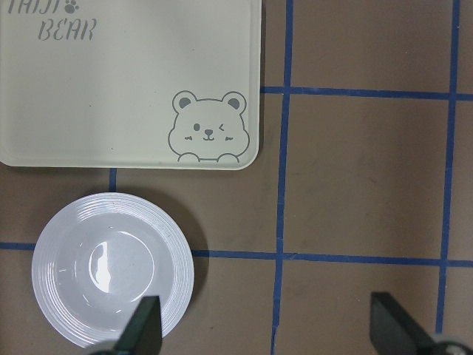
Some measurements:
**Hey, in this wrist-cam shot, is the pale bear tray at (126, 82) down or up from the round white plate at (111, 269)?
A. down
B. up**
B

**So in this frame, is the round white plate at (111, 269) off to the right or the left of the gripper?
A. right
B. left**
B

**How should the gripper move sideways to line up with the pale bear tray at (126, 82): to the left or to the right?
A. left
B. right**
A

